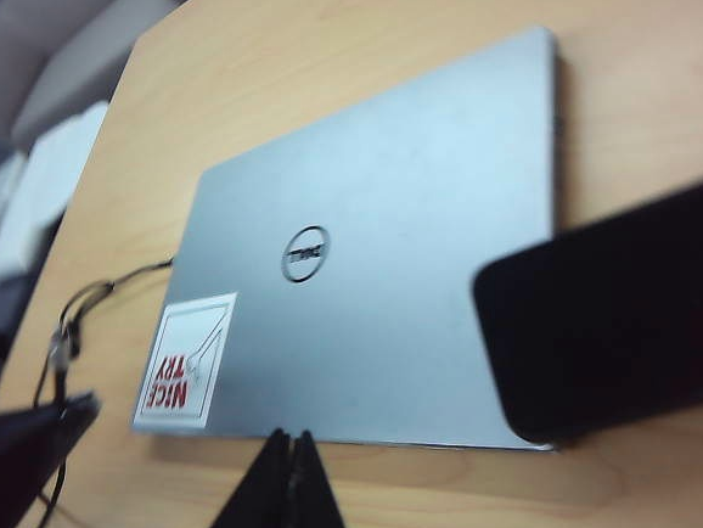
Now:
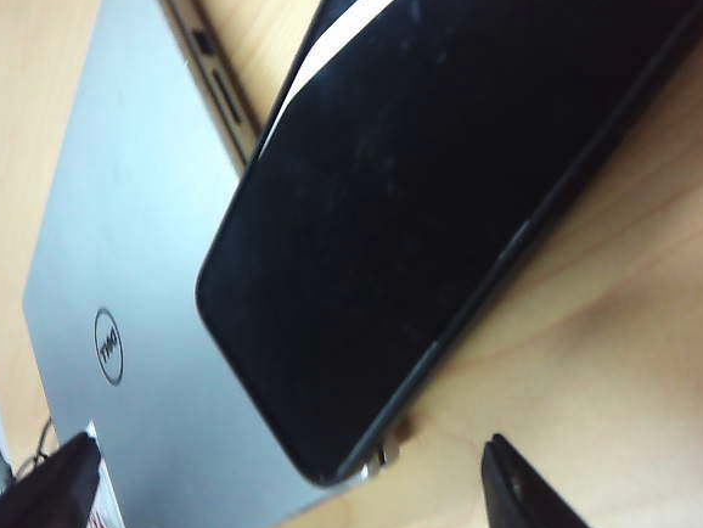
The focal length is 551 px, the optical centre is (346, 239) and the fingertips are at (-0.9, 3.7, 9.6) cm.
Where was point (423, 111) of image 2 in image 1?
out of view
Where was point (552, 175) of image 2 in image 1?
out of view
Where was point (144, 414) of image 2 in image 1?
[314, 316]
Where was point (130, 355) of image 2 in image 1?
[330, 271]
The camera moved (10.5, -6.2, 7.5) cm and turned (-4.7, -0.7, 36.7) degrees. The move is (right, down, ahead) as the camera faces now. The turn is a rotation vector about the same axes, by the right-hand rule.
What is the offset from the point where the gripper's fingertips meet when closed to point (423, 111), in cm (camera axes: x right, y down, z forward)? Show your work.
Match in image 1: out of view, so can't triangulate
Depth ≈ 13.0 cm
Right of the camera = (x − centre x) × depth / focal length = (423 − 346) × 13.0 / 551 = 1.8 cm
Down from the camera = (y − centre y) × depth / focal length = (111 − 239) × 13.0 / 551 = -3.0 cm
Offset = (right, down, depth) − fingertips = (1.8, -3.0, 13.0) − (-0.9, 3.7, 9.6) = (2.7, -6.7, 3.4) cm
Would closing now pinch that exact spot? no
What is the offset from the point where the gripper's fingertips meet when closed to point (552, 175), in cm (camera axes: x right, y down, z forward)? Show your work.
Match in image 1: out of view, so can't triangulate
Depth ≈ 11.2 cm
Right of the camera = (x − centre x) × depth / focal length = (552 − 346) × 11.2 / 551 = 4.2 cm
Down from the camera = (y − centre y) × depth / focal length = (175 − 239) × 11.2 / 551 = -1.3 cm
Offset = (right, down, depth) − fingertips = (4.2, -1.3, 11.2) − (-0.9, 3.7, 9.6) = (5.1, -5.0, 1.6) cm
Would closing now pinch that exact spot? no
